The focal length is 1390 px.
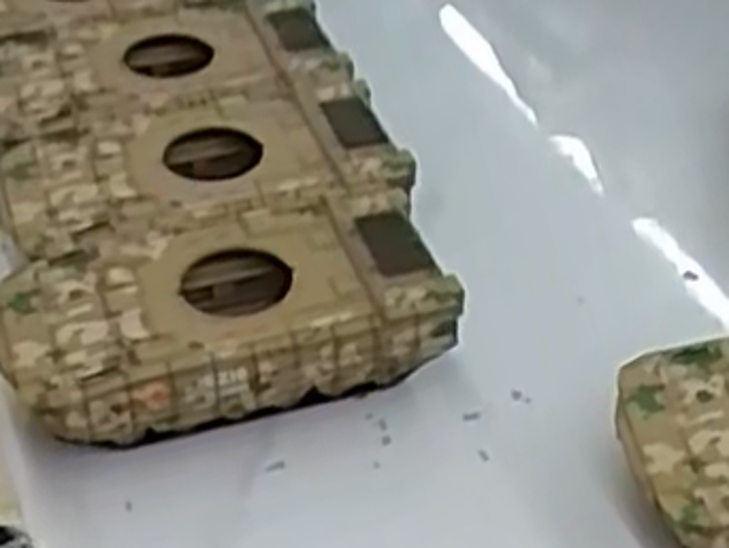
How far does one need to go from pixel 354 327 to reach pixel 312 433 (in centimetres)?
2.7

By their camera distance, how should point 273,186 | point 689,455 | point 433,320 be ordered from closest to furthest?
1. point 689,455
2. point 433,320
3. point 273,186

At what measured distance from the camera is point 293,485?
0.300m

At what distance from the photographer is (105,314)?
0.306 m

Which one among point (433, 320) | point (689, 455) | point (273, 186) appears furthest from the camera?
point (273, 186)

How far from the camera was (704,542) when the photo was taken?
26.3 centimetres

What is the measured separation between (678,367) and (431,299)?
55 millimetres

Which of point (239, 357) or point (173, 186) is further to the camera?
point (173, 186)

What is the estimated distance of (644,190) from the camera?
2.492ft

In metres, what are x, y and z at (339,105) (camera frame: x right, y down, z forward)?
(-0.006, -0.044, 0.365)

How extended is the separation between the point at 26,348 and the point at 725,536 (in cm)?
15.1

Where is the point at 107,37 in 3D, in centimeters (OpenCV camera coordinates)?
(-7.1, -6.6, 39.6)

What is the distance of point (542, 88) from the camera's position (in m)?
0.688

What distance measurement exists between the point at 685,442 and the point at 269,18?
0.188 metres

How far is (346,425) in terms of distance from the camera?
310 mm

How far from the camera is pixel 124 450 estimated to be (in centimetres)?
30.6

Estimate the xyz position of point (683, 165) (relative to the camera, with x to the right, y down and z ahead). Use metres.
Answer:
(0.173, -0.059, 0.749)

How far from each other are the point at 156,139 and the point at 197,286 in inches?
2.07

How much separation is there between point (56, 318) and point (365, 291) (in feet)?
0.221

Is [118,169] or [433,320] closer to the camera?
[433,320]

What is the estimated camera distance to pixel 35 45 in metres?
0.393

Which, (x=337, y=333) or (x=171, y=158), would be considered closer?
(x=337, y=333)

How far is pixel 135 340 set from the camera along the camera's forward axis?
0.976 ft
